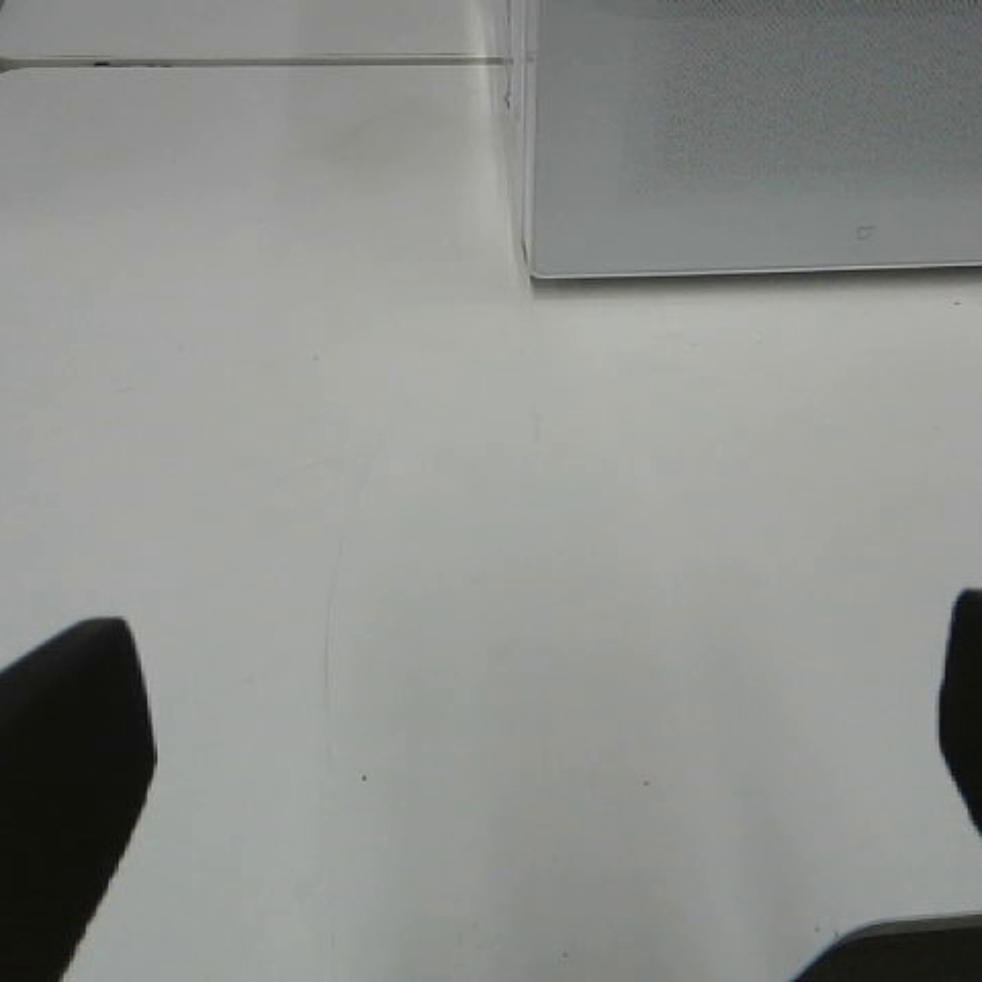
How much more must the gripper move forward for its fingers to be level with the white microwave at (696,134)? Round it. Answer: 40 cm
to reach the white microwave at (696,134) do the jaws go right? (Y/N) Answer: Y
